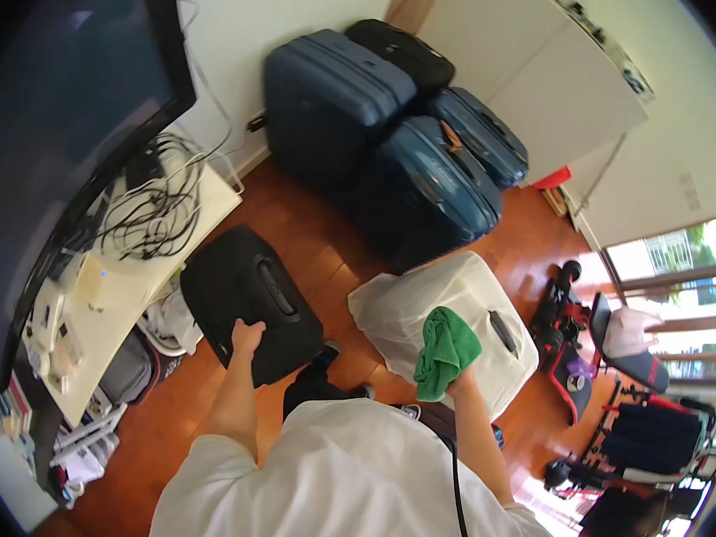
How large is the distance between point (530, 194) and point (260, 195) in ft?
6.347

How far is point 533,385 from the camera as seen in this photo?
137.1 centimetres

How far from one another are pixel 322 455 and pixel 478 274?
0.655m

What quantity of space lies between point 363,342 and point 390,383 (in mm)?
263

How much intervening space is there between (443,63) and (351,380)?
1548 millimetres

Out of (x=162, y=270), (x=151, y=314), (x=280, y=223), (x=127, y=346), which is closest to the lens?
(x=162, y=270)

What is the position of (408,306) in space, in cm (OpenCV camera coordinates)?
(13.7, 10.3, 73.3)

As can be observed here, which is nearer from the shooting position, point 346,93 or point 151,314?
point 346,93

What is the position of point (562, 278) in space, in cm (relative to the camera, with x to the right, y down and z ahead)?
(146.2, 5.8, 156.9)

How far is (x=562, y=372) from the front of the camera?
1488 mm

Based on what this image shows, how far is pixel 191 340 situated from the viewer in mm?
815

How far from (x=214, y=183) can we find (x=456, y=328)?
61.0 cm

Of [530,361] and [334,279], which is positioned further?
[334,279]

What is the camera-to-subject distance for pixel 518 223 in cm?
173.4

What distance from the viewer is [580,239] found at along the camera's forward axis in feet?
6.463

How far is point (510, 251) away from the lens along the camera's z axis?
1.688 m

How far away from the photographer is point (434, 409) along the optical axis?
1.077 m

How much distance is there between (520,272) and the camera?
1.710 m

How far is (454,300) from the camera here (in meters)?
0.700

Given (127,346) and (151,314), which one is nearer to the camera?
(127,346)

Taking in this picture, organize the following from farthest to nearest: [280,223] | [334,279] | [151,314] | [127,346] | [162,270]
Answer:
[334,279], [280,223], [151,314], [127,346], [162,270]

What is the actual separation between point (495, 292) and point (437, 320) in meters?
0.299

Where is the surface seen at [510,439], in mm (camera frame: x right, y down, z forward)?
(1103, 1231, 1473)
